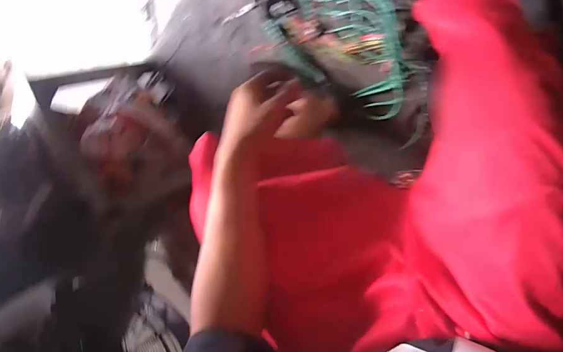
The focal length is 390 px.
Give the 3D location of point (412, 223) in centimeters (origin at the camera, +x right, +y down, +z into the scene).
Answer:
(14.6, 5.3, 41.4)

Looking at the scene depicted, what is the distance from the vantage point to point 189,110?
44.01 inches

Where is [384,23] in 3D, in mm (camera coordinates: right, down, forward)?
(204, -307, 719)

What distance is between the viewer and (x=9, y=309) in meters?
0.89

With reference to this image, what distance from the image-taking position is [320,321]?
0.41m

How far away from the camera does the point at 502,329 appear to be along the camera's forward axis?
270mm

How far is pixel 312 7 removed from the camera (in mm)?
809

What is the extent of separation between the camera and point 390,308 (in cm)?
36.8

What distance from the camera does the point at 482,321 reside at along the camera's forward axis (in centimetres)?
29.0

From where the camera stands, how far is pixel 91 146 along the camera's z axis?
79.6 cm

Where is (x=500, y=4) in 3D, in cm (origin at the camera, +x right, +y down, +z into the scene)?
(20.6, -16.2, 29.9)

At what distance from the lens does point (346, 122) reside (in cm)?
86.5
